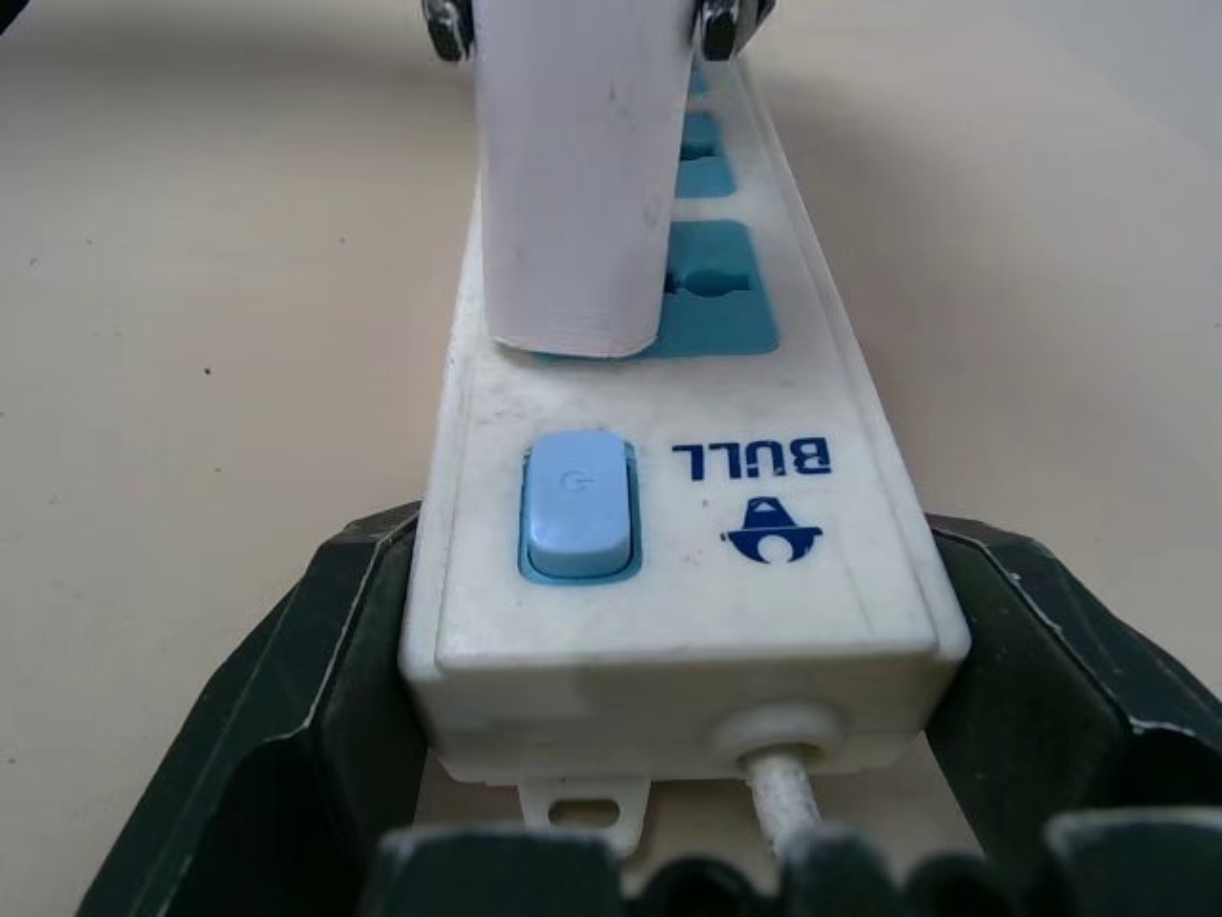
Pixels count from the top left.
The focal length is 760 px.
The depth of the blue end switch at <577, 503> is 8cm.
